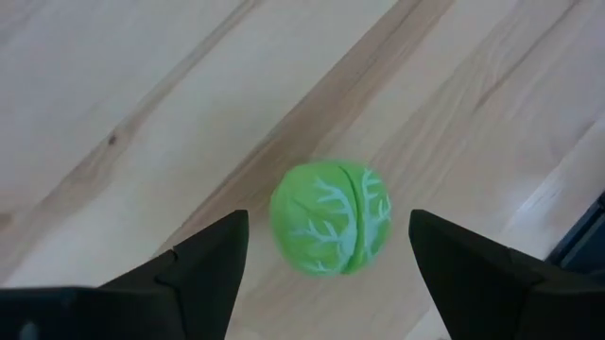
Prompt: Which is at less depth: the surface at (385, 163) or the surface at (173, 73)? Answer in a sentence.
Response: Between the surface at (385, 163) and the surface at (173, 73), the one more in the foreground is the surface at (173, 73).

Prompt: Which is at less depth: the surface at (476, 181) or the green cabbage @ (330, 219)? Answer in a sentence.
Response: Between the surface at (476, 181) and the green cabbage @ (330, 219), the one more in the foreground is the green cabbage @ (330, 219).

Prompt: Which is at less depth: the surface at (178, 274) or the surface at (179, 30)? Answer in a sentence.
Response: Between the surface at (178, 274) and the surface at (179, 30), the one more in the foreground is the surface at (178, 274).

Prompt: How far does the surface at (146, 215) lie from the point of view of this shot? In inches, please. Answer in a sentence.
Response: The range from the camera to the surface at (146, 215) is 5.3 in.

Prompt: For this image, determine the depth of the surface at (213, 144). In inches, please. Answer in a sentence.
Response: Along the camera's viewing axis, the surface at (213, 144) is 5.4 in out.

Prompt: For the log: distance between the green cabbage @ (330, 219) and the surface at (178, 274)? In inches, please. Answer in a sentence.
Response: The segment joining the green cabbage @ (330, 219) and the surface at (178, 274) has a length of 2.4 in.

Prompt: What is the true 3D distance from the surface at (213, 144) to the surface at (476, 181)? In inches, please. Answer in a sentence.
Response: Between the surface at (213, 144) and the surface at (476, 181), the distance is 5.8 in.

